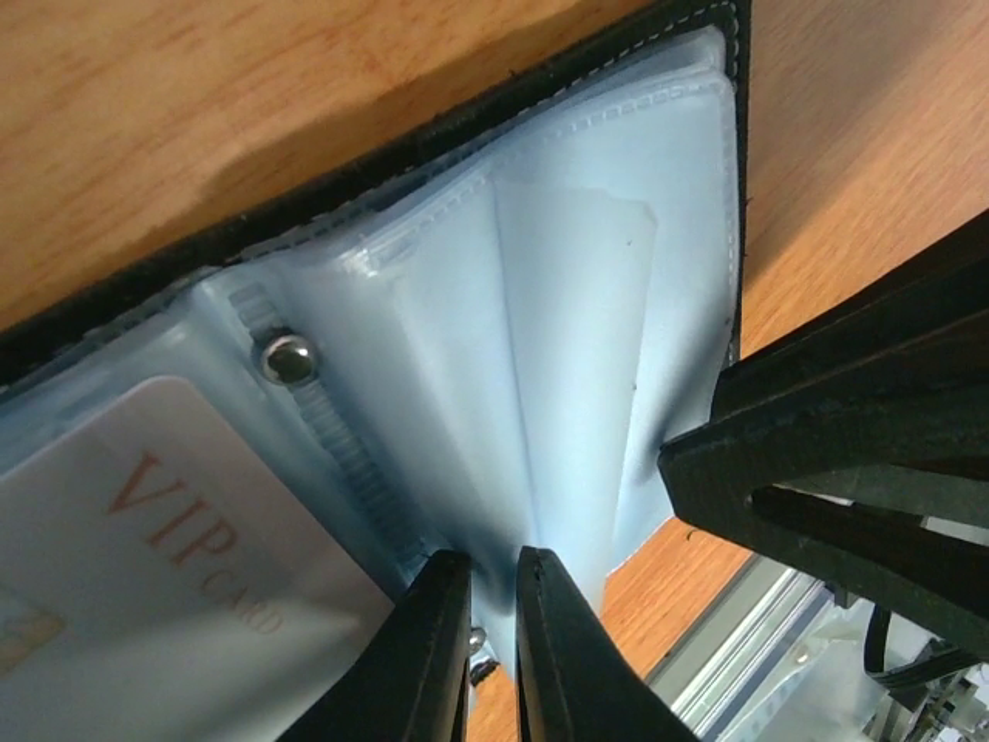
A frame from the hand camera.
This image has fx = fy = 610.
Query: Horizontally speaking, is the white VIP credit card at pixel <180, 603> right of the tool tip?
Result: No
